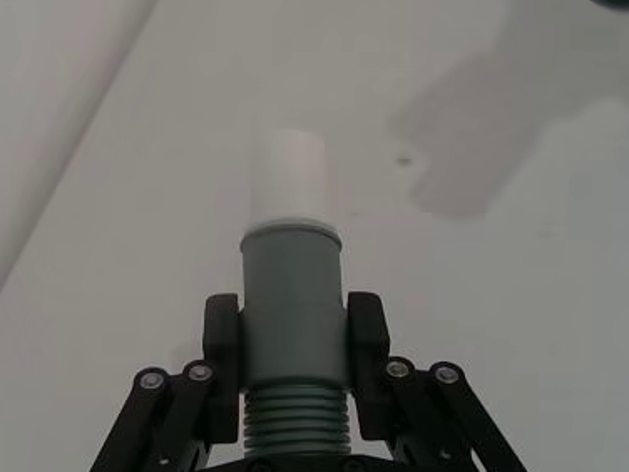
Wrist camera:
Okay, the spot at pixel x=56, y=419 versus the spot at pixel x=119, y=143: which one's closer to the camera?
The spot at pixel x=56, y=419.
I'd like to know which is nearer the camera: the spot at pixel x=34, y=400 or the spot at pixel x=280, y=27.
The spot at pixel x=34, y=400.
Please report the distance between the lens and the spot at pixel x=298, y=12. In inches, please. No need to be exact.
12 in.
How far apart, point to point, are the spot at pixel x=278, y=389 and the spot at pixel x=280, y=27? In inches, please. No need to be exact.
9 in.
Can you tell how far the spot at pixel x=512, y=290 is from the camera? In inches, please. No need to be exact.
9 in.
